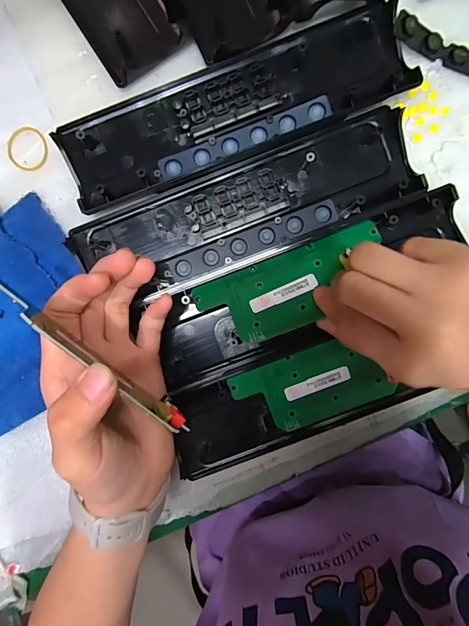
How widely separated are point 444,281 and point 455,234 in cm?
11.1

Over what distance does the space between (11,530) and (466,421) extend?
117.1 centimetres

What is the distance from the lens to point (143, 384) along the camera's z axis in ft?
0.740

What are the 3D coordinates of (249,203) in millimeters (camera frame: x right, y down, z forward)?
(11, -80, 258)

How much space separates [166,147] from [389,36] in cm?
17.4

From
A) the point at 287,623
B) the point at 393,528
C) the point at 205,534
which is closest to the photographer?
the point at 287,623

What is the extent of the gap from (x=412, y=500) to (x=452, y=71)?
31.7cm

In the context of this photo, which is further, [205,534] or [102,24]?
[205,534]

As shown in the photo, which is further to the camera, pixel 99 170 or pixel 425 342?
pixel 99 170

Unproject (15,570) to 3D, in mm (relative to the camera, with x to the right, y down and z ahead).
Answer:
(-175, 205, 281)

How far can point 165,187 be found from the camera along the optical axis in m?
0.257

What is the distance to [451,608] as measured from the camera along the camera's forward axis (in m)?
0.189

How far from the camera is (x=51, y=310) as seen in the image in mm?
202

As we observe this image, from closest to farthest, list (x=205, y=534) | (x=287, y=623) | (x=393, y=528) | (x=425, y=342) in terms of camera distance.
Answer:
(x=425, y=342)
(x=287, y=623)
(x=393, y=528)
(x=205, y=534)

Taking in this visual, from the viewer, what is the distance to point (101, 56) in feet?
0.820

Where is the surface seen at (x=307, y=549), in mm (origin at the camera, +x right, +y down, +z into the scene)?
(55, 179, 266)

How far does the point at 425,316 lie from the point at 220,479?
199 mm

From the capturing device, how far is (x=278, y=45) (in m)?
0.248

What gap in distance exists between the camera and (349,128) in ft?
0.836

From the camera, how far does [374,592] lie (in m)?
0.220

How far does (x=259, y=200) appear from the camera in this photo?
25.8 cm

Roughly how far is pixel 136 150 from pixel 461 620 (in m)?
0.346

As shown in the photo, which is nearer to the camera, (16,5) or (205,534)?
(16,5)
